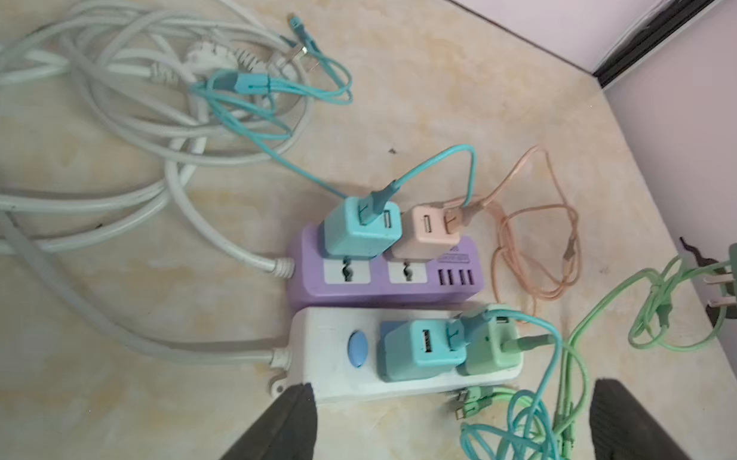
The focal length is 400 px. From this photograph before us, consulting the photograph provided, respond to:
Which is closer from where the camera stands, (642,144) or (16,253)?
(16,253)

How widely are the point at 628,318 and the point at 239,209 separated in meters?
0.47

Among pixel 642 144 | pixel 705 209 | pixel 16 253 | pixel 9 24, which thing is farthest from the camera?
pixel 642 144

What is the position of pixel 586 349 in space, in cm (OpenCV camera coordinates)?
(24.0, 12.3, 41.7)

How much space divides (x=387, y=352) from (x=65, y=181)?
0.690ft

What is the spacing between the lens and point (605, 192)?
578mm

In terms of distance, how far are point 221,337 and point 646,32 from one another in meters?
0.92

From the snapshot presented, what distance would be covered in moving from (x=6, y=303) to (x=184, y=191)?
0.291ft

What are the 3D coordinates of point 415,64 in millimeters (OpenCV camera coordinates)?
(60, -192, 474)

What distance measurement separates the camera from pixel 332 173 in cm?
35.7

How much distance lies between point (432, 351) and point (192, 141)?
199 mm

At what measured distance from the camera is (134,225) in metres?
0.27

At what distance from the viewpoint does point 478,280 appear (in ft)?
1.13

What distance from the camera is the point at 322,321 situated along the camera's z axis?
0.896 ft

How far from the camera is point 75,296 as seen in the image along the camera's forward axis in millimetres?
247

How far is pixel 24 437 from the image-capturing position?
229mm

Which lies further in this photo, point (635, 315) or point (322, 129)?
point (635, 315)

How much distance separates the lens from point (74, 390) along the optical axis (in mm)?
241

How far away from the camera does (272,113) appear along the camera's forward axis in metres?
0.30

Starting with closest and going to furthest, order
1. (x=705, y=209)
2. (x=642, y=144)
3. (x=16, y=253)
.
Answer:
(x=16, y=253), (x=705, y=209), (x=642, y=144)

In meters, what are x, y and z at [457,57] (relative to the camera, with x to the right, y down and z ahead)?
(0.125, -0.227, 0.526)

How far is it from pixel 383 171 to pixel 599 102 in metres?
0.59
